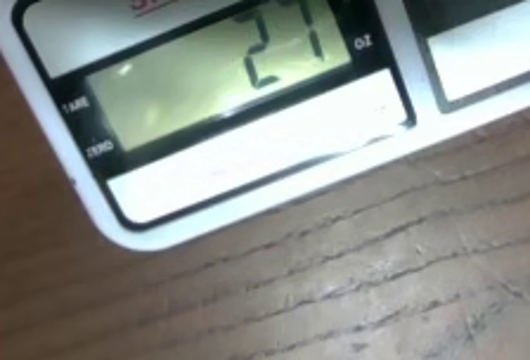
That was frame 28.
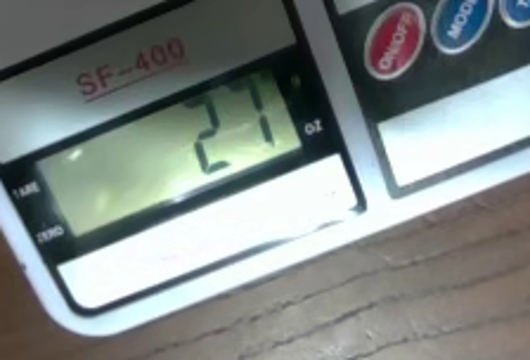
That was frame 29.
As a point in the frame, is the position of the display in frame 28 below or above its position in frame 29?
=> above
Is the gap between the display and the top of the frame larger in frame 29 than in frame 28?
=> yes
